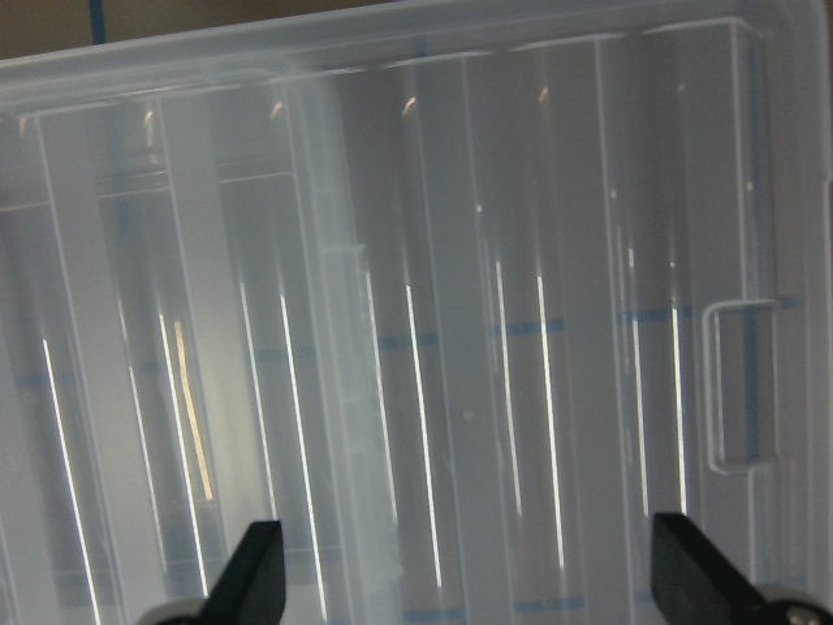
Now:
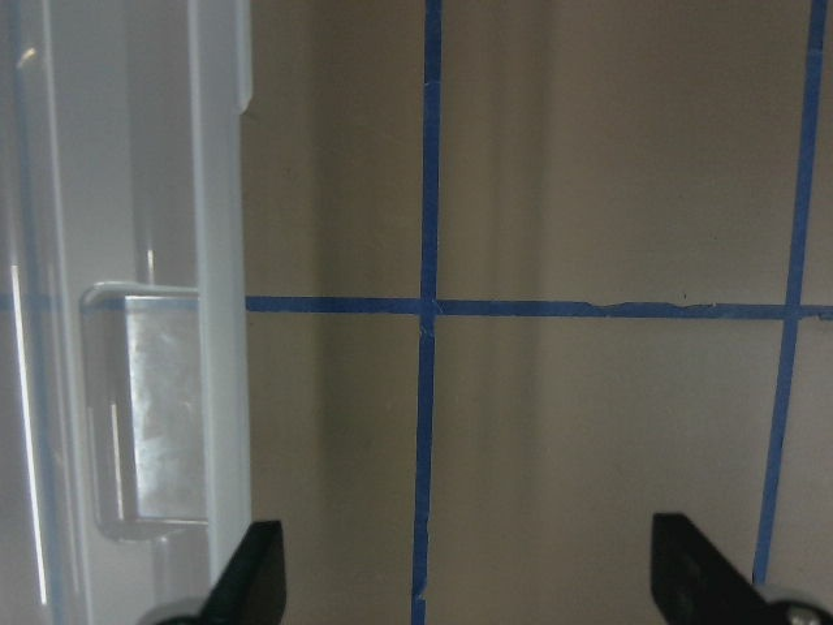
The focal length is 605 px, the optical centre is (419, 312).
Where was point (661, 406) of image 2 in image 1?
out of view
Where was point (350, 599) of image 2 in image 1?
hidden
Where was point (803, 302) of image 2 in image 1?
out of view
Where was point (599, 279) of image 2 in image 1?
out of view
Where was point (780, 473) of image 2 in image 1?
out of view
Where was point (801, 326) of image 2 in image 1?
out of view
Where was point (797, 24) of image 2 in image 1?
out of view
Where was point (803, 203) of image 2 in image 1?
out of view
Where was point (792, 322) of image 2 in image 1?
out of view
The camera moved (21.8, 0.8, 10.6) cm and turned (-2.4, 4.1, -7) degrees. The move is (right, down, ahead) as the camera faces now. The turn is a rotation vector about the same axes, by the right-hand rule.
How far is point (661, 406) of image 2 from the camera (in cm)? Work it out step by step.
In image 1: out of view, so can't triangulate
Estimated depth ~ 40.3 cm
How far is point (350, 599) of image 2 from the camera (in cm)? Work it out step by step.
In image 1: hidden, so can't triangulate
Estimated depth ~ 41.9 cm
